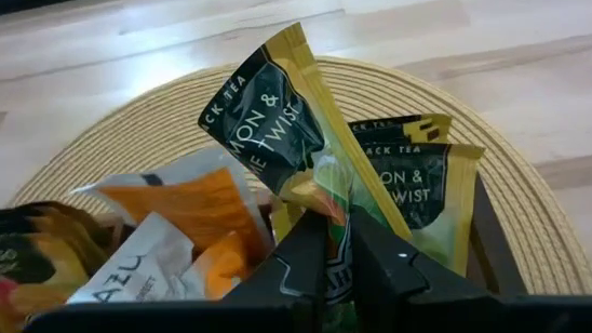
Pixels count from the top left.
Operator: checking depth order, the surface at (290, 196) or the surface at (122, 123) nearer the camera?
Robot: the surface at (290, 196)
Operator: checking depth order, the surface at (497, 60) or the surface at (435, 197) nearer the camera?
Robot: the surface at (435, 197)
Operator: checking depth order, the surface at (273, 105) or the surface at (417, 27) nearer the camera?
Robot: the surface at (273, 105)
